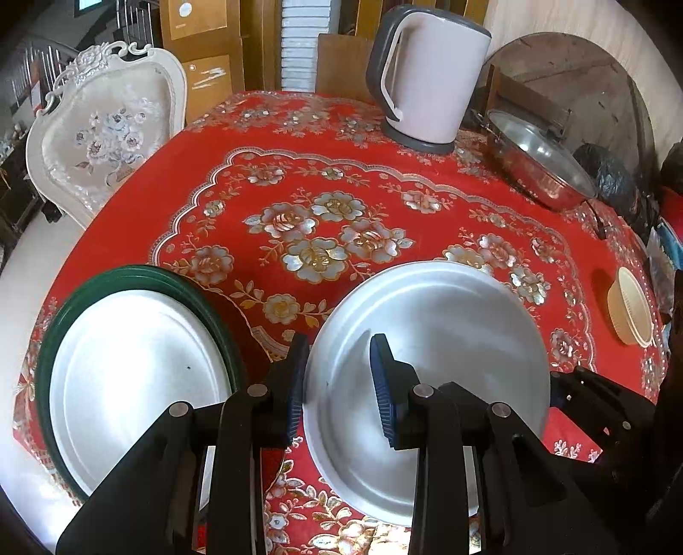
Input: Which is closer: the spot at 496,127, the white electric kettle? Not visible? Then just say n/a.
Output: Comparing how far the spot at 496,127 and the white electric kettle are from the camera, the nearer is the white electric kettle.
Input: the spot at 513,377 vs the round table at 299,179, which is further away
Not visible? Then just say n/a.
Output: Comparing the spot at 513,377 with the round table at 299,179, the object at greater depth is the round table at 299,179.
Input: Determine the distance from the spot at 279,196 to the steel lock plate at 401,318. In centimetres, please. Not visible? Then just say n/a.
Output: n/a
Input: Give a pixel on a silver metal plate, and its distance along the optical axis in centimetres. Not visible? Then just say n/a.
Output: 444,342, 14.3 cm
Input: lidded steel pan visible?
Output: yes
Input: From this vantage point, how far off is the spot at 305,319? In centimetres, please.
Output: The camera depth at the spot at 305,319 is 21.6 cm.
